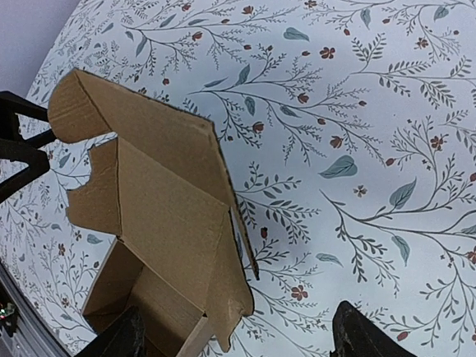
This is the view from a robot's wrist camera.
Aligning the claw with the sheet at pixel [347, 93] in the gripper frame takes 108 millimetres right and 56 millimetres up.
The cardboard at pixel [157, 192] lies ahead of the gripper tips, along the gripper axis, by 90 millimetres.
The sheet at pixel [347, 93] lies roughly 230 millimetres from the fingertips.
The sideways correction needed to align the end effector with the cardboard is 49 millimetres left.
